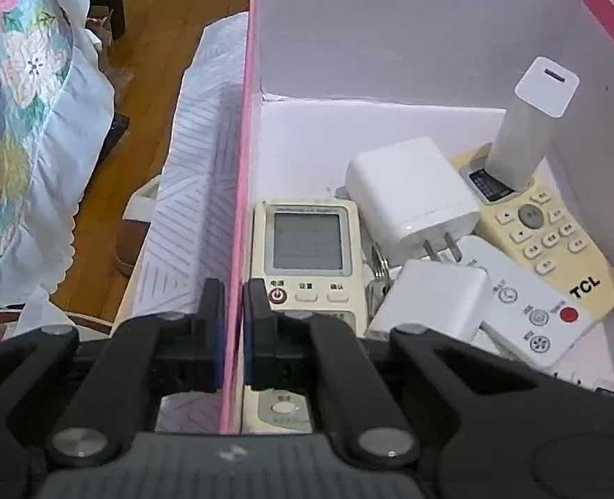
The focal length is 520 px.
distance camera to point (596, 26)	254 millimeters
range point (249, 465) to point (87, 186)	1254 millimeters
point (87, 186) observed depth	1187 millimeters
